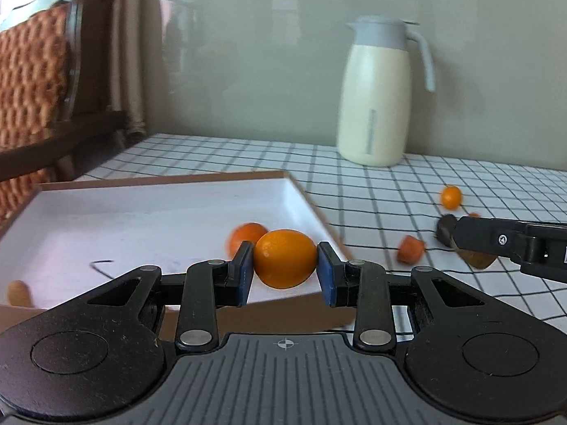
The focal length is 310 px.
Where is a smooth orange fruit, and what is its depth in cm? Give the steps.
Location: (285, 254)
Opposite edges: (285, 229), (285, 288)
Size in the image = 288 - 229 = 59 px
Actual size ≈ 2.8 cm
Distance from the camera = focal length × actual size / size in the image = 310 × 2.8 / 59 = 14.7 cm
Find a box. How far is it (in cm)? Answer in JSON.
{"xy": [75, 233], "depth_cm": 29.1}
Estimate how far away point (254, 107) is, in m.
0.682
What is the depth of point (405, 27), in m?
0.476
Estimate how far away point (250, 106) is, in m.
0.683
